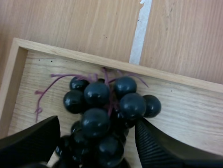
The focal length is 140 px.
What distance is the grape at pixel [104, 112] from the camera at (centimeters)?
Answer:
9.4
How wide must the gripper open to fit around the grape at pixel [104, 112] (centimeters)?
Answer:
1.9
